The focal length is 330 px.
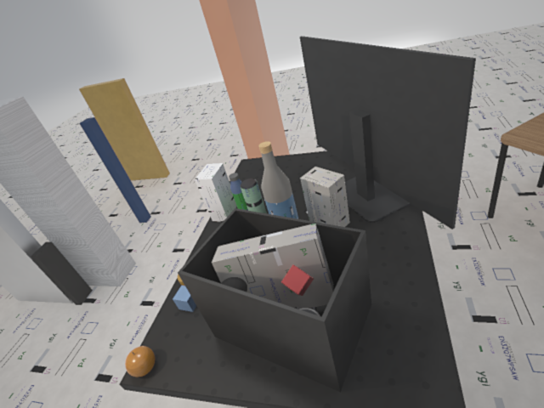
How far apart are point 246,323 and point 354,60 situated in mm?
660

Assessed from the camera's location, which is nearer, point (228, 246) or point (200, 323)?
point (228, 246)

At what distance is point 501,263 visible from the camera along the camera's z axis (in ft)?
4.835

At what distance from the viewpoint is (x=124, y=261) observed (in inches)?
77.45

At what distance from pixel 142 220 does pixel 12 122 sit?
1.122 meters

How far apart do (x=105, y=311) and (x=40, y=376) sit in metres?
0.382

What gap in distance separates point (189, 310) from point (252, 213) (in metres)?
0.311

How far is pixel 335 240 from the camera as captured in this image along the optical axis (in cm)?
64.6

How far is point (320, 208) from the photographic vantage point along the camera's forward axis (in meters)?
0.909

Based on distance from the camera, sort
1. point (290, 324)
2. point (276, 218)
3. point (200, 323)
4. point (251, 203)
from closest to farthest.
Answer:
point (290, 324) < point (276, 218) < point (200, 323) < point (251, 203)

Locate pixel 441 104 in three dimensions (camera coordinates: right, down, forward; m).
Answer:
(0.324, -0.189, 0.629)

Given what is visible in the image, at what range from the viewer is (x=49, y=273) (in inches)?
67.76

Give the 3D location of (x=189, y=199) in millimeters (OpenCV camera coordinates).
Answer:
(-632, -36, 2541)

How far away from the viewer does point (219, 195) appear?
1.042 meters

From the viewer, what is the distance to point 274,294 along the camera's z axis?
658mm

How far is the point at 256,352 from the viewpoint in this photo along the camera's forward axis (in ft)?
2.243

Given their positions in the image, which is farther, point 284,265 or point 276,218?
point 276,218
